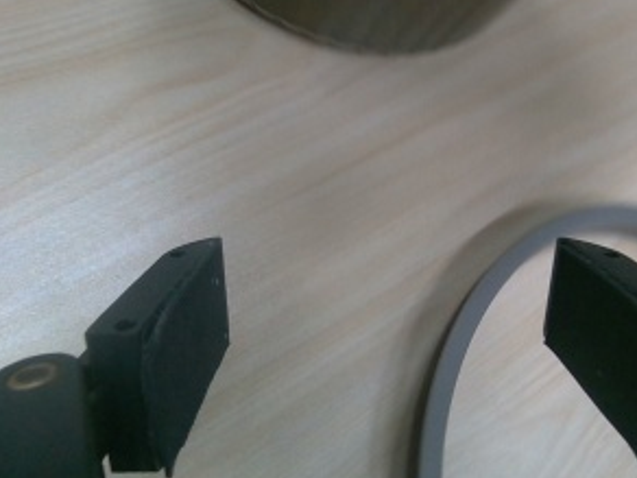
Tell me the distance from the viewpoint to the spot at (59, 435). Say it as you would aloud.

fifty-five millimetres

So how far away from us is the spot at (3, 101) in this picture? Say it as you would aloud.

one hundred forty-five millimetres

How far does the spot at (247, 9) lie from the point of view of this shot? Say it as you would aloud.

one hundred seventy-seven millimetres

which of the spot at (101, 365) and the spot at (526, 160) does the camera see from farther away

the spot at (526, 160)

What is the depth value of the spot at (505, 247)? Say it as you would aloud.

one hundred eighty-six millimetres

